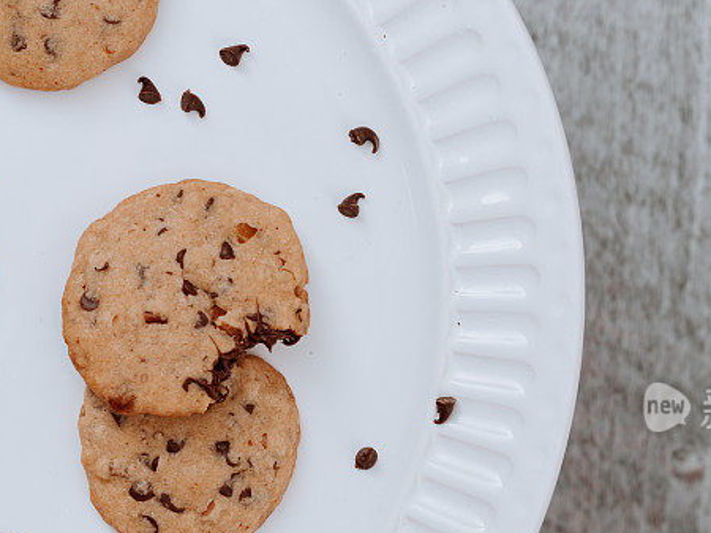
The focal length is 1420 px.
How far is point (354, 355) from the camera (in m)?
0.337
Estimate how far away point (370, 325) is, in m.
0.337
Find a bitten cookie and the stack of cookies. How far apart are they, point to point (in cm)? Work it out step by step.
Bitten cookie: pixel (180, 294), depth: about 31.3 cm
Stack of cookies: pixel (187, 364), depth: about 31.1 cm
Gap across the image: about 1.6 cm
Depth gap = 31.3 - 31.1 = 0.2 cm
Total distance = sqrt(gap across the image^2 + depth gap^2) = sqrt(1.6^2 + 0.2^2) = 1.6 cm
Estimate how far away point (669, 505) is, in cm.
37.6
